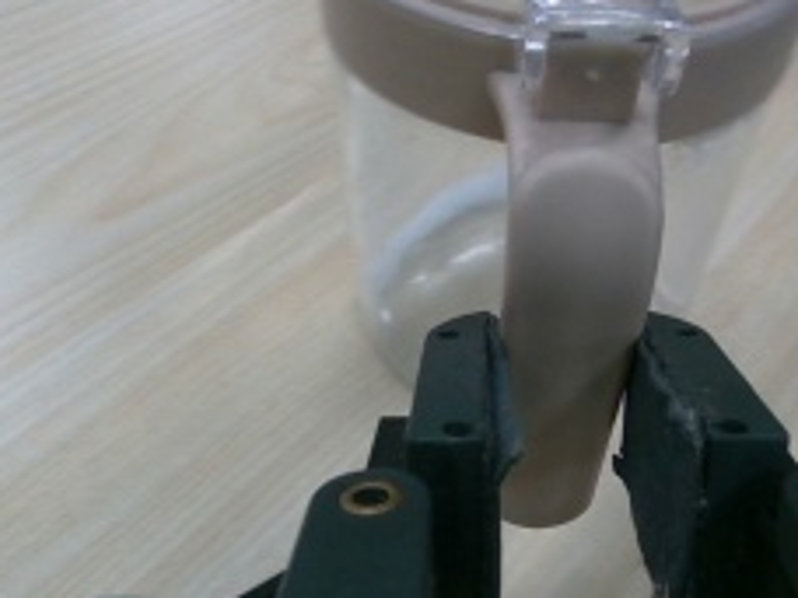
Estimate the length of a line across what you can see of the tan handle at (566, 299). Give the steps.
Real span ≈ 1.7 cm
Opposite edges: (504, 301), (650, 297)
Span in the image = √((650 − 504)² + (301 − 297)²) = 146 px
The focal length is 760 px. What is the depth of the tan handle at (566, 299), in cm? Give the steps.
Distance = focal length × real span ÷ span in the image = 760 × 1.7 ÷ 146 = 8.8 cm
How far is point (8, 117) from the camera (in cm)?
22.3
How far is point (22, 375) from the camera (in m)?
0.17
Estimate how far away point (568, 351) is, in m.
0.09
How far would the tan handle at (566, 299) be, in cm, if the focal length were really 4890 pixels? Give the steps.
Distance = focal length × real span ÷ span in the image = 4890 × 1.7 ÷ 146 = 56.9 cm
